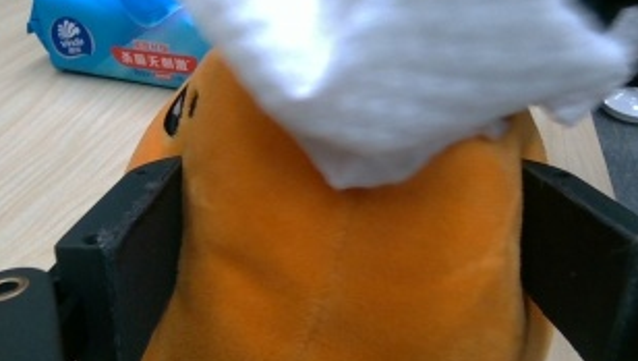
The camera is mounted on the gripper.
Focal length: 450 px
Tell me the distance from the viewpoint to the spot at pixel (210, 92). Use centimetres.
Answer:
I'd say 8.3 cm.
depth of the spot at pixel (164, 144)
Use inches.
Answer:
Roughly 3.8 in.
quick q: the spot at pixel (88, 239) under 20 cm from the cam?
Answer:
Yes.
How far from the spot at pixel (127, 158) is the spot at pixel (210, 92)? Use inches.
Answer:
Roughly 7.4 in in a straight line.
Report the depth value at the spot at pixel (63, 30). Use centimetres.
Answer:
It's 28.7 cm away.
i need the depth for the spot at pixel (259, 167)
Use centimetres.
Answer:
Depth: 7.8 cm.
